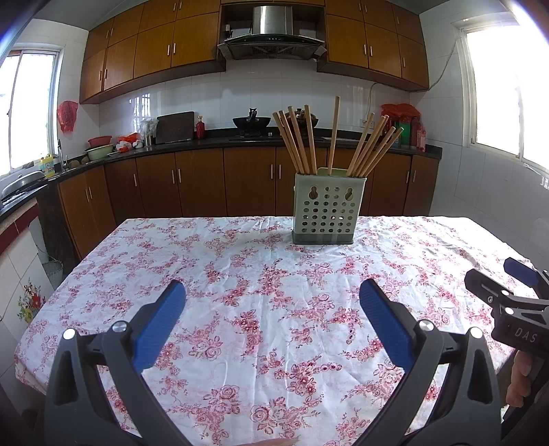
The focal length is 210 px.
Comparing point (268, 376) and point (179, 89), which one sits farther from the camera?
point (179, 89)

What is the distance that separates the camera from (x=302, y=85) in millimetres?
1711

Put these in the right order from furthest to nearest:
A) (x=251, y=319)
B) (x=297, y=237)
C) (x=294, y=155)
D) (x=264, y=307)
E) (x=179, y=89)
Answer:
1. (x=179, y=89)
2. (x=297, y=237)
3. (x=294, y=155)
4. (x=264, y=307)
5. (x=251, y=319)

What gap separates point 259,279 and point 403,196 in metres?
1.783

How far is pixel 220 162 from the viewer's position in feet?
4.766

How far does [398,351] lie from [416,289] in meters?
0.294

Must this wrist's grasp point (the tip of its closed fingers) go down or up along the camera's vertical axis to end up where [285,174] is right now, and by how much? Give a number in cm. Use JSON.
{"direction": "up", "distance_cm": 40.0}

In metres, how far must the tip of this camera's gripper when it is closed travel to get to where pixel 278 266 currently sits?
0.228

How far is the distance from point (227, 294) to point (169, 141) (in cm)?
199.6

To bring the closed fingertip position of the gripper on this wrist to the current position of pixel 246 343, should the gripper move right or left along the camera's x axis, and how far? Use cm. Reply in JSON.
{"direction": "left", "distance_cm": 3.1}

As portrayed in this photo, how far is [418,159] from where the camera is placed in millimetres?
1469

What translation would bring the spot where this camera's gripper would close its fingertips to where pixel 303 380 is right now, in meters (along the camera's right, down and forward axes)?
(0.031, 0.126, 0.040)

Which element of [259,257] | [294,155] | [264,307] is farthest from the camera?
[259,257]

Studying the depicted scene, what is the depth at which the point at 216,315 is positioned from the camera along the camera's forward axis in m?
0.251

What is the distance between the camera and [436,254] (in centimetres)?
37.0

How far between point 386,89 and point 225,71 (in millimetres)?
1689

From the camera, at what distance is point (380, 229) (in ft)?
1.590

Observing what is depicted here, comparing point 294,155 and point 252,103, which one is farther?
point 252,103

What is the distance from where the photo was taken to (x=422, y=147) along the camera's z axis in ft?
4.890

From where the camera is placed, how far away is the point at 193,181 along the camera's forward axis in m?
1.499

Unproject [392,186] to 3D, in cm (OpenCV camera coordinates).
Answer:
(101.9, -32.0, 157.5)

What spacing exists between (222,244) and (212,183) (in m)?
1.205

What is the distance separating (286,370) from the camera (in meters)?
0.184

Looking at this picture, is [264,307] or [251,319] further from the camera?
[264,307]

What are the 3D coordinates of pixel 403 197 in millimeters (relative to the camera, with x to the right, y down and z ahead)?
(1165, -240, 1617)

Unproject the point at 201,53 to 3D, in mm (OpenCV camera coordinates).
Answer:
(-588, -1397, 1225)

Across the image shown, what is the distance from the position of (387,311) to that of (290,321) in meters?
0.189
